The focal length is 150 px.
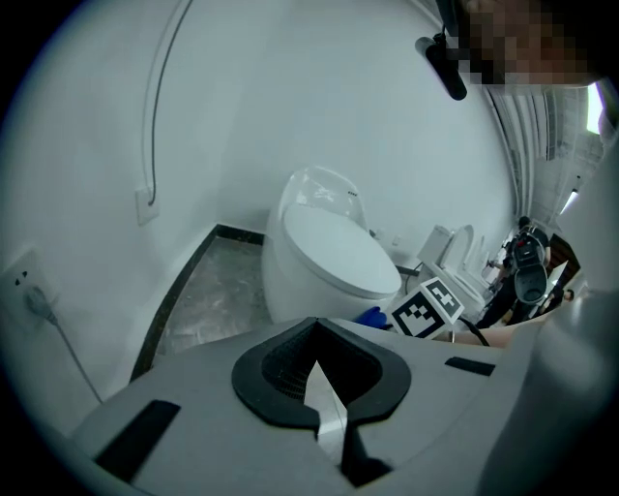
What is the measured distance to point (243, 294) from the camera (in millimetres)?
644

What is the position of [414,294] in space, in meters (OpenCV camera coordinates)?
(0.132, 0.061, 0.160)

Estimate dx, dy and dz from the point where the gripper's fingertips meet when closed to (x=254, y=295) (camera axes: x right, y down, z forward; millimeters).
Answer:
(-285, 185, 556)

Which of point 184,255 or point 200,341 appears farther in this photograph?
point 184,255

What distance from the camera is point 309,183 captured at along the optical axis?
626 mm

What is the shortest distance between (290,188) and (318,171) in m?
0.173

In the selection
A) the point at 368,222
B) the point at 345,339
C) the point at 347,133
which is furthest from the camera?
the point at 368,222

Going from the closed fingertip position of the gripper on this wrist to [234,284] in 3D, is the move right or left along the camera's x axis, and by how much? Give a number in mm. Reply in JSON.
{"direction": "left", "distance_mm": 396}

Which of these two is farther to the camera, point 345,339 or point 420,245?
point 420,245

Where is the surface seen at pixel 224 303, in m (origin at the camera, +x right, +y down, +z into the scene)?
(-0.380, 0.248, 0.562)

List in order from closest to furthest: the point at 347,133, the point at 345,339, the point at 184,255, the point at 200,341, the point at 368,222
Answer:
the point at 345,339 → the point at 200,341 → the point at 184,255 → the point at 347,133 → the point at 368,222

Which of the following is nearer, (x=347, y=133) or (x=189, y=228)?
(x=189, y=228)

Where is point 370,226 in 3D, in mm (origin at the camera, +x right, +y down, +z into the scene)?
(521, -184, 1224)

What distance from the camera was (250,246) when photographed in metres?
1.012

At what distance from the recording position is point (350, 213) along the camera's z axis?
69.1 centimetres

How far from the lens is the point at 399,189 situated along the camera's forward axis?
1074 millimetres

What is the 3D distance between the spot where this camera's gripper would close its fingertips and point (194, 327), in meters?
0.585

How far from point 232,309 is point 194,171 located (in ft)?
2.004

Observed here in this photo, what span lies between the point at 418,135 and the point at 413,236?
3.219 ft

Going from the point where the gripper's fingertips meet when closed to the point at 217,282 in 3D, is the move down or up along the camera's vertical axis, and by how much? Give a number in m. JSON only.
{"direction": "down", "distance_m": 0.121}

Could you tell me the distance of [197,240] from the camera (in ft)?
2.217

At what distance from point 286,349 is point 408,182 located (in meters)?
1.427

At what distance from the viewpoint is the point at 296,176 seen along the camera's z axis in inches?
23.04

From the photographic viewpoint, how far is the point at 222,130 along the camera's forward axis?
58.5 cm

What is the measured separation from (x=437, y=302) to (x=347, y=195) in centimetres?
63.6

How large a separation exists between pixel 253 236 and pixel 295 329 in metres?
1.039

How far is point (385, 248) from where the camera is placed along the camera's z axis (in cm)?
139.6
